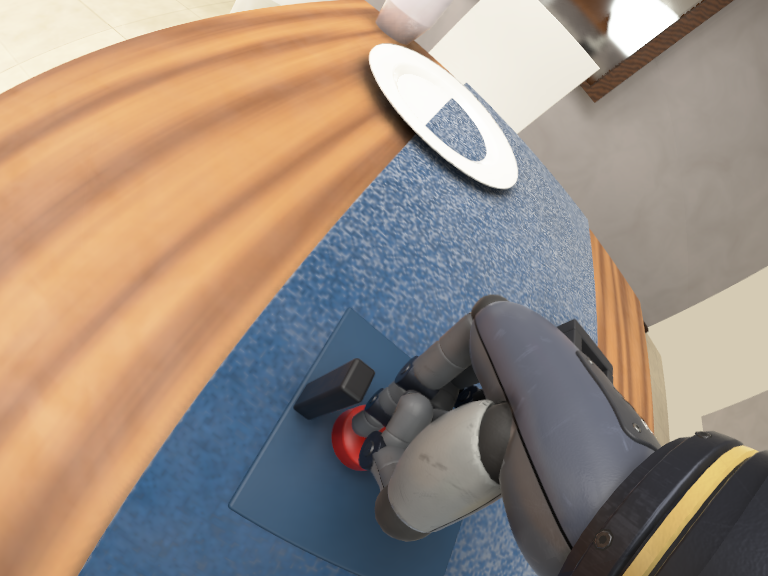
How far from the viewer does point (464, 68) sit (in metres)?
1.177

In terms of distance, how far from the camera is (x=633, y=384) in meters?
0.522

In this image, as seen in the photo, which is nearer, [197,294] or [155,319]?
[155,319]

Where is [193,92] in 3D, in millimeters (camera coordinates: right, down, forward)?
(-146, -150, 246)

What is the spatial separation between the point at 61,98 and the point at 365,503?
32.0 cm

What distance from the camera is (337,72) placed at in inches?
14.91

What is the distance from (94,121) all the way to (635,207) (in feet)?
10.647

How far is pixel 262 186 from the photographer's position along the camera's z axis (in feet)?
0.822

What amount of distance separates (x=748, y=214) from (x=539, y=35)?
2663 millimetres

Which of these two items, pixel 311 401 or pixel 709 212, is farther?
pixel 709 212

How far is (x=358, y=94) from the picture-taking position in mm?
381

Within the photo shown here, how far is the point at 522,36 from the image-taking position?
102.8cm

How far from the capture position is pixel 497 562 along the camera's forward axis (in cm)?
22.0

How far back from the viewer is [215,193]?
22.5 cm

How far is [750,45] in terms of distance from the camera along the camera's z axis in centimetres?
137.4

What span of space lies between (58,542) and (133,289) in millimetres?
130

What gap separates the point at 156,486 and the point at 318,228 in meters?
0.191

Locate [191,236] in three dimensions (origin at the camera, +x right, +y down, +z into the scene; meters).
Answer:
(-0.111, -0.030, 0.203)

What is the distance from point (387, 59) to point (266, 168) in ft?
0.933

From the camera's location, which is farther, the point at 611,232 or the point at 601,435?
the point at 611,232

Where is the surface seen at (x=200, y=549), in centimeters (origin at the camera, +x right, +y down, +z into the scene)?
(-8.2, 11.6, 13.1)

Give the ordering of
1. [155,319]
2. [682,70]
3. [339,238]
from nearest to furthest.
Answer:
[155,319]
[339,238]
[682,70]

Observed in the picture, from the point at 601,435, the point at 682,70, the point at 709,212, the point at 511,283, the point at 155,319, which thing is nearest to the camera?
the point at 601,435
